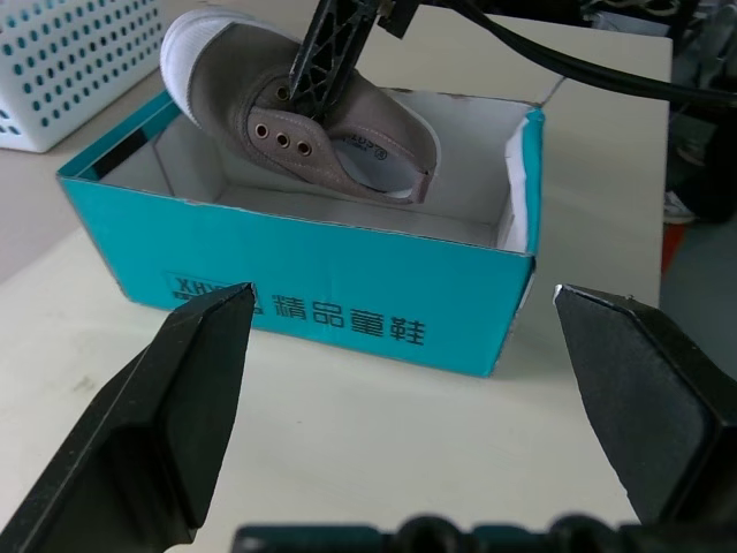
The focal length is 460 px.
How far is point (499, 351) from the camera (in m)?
0.191
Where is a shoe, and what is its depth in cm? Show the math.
Position in the image: (226, 62)
Edges: (164, 39), (427, 186)
Apparent span = √((427 − 164)² + (186 − 39)²) = 301 px
Real span ≈ 12.9 cm
Distance = focal length × real span / apparent span = 460 × 12.9 / 301 = 19.7 cm
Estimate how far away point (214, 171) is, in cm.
27.6
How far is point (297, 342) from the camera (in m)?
0.221
